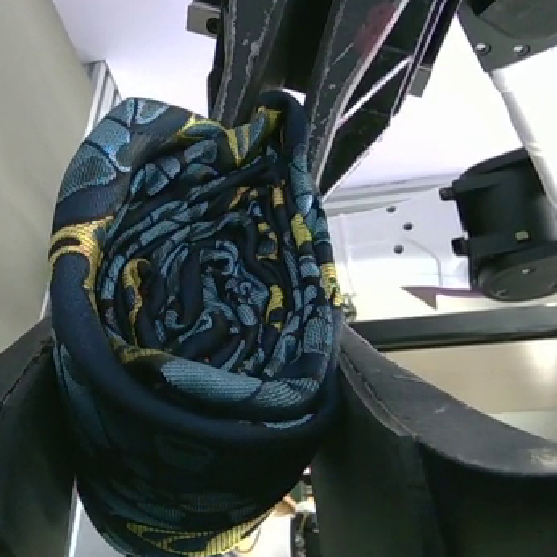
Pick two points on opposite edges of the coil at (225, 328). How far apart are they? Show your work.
Physical size: about 4.4 cm
Opposite edges: (52, 338), (337, 322)
Size in pixels = sqrt((337 - 52)^2 + (338 - 322)^2) = 285 px
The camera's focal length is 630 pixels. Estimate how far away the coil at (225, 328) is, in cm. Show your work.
Distance = focal length * physical size / size in pixels = 630 * 4.4 / 285 = 9.7 cm
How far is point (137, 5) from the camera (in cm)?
69.0
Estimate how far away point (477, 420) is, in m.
0.078
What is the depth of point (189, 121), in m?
0.121
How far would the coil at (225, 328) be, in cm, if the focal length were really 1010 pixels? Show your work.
Distance = focal length * physical size / size in pixels = 1010 * 4.4 / 285 = 15.6 cm
